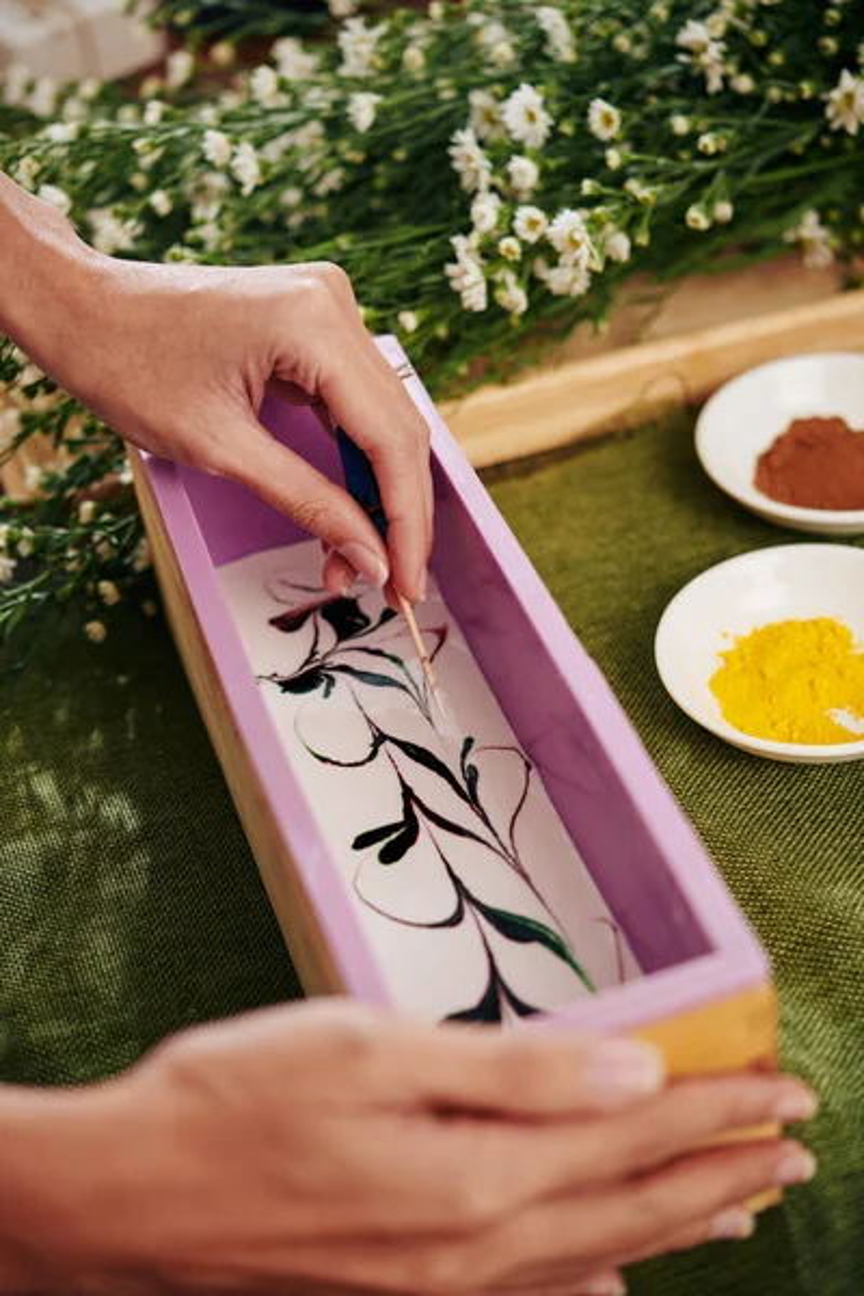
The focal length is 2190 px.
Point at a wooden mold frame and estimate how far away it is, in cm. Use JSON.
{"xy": [290, 841], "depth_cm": 51.3}
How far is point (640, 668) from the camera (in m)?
0.68
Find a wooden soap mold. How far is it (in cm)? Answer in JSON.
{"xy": [292, 901], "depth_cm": 54.4}
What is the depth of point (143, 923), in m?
0.64
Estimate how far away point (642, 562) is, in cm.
72.3
